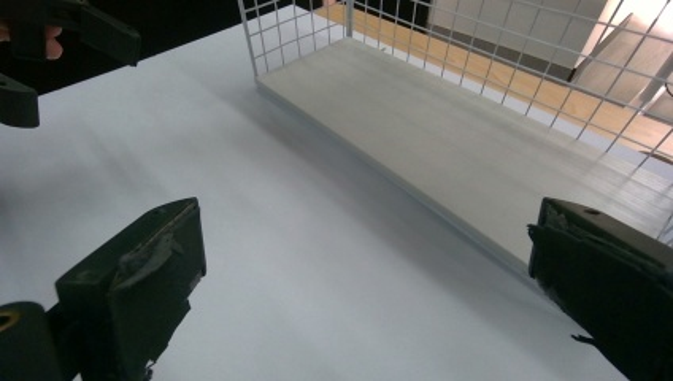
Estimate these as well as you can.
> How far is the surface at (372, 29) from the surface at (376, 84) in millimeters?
about 177 millimetres
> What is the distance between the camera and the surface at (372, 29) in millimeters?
about 514 millimetres
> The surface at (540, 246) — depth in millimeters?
about 85 millimetres
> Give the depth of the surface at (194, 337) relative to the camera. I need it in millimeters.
about 225 millimetres
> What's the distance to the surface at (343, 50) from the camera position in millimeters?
about 445 millimetres
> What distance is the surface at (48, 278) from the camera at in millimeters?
about 257 millimetres
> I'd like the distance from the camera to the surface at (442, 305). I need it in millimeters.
about 233 millimetres
